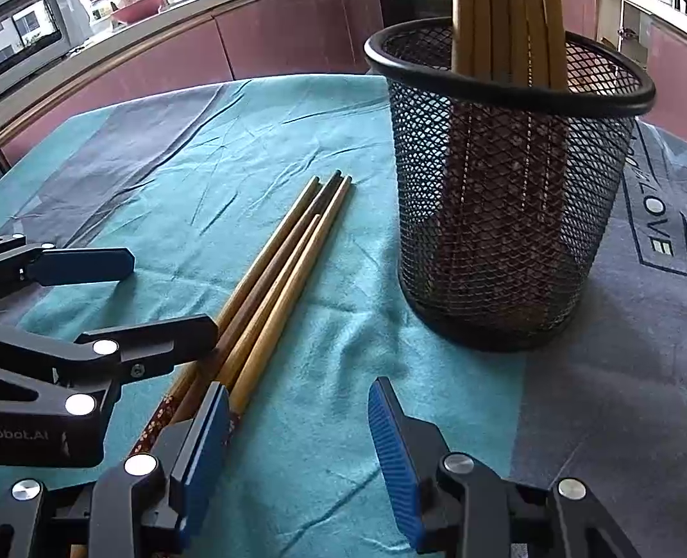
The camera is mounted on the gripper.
> Which lies at the greater depth: the spot at pixel (603, 406) or the spot at pixel (72, 527)?
The spot at pixel (603, 406) is the farther one.
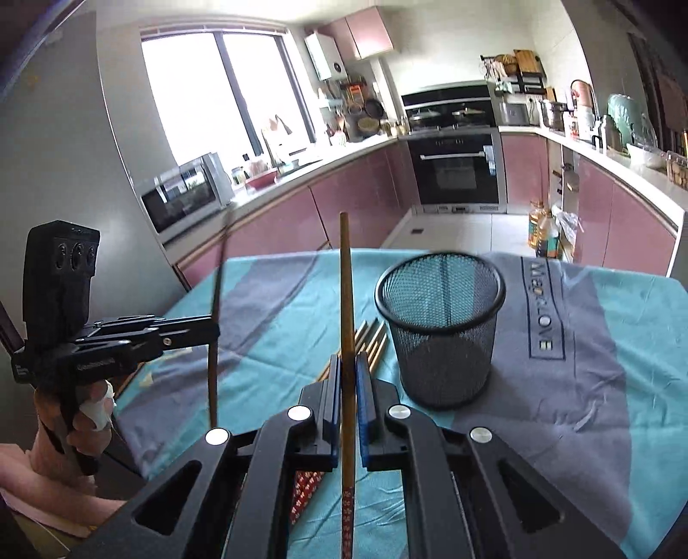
> Which lies at the greater depth: the spot at pixel (231, 385) or the spot at pixel (344, 84)?
The spot at pixel (344, 84) is the farther one.
